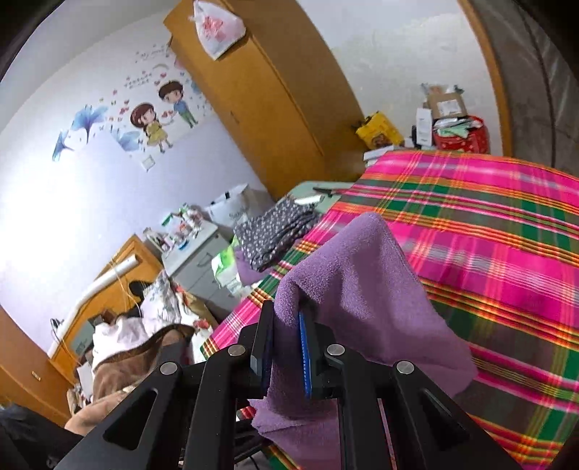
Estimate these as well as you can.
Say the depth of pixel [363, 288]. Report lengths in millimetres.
About 130 millimetres
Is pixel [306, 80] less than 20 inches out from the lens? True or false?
False
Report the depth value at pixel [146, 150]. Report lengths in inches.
About 49.3 inches
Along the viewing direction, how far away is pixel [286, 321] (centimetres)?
About 10.3 centimetres
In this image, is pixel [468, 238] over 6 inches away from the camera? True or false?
True
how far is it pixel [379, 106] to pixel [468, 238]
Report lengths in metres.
About 1.360 metres
